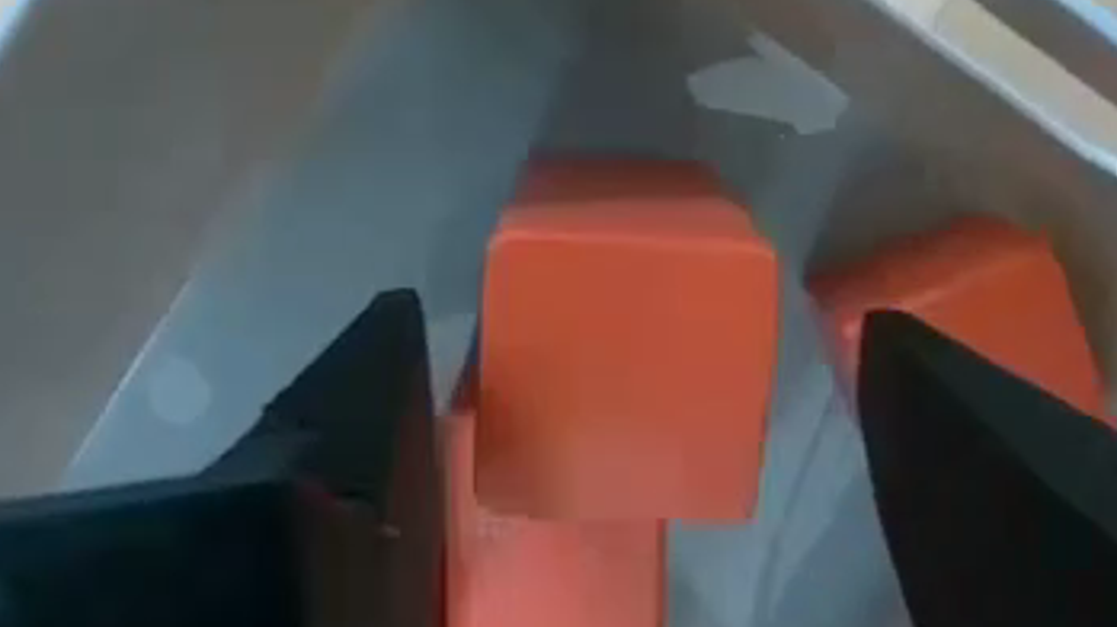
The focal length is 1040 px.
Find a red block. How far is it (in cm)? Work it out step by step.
Pixel: (635, 270)
Opposite edges: (480, 335), (774, 344)
Span in the image = √((774 - 480)² + (344 - 335)²) = 294 px
Real span ≈ 3.0 cm
Depth = focal length × real span / span in the image = 1040 × 3.0 / 294 = 10.6 cm
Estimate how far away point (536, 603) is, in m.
0.140
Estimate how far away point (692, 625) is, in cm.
17.4
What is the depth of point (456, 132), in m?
0.162
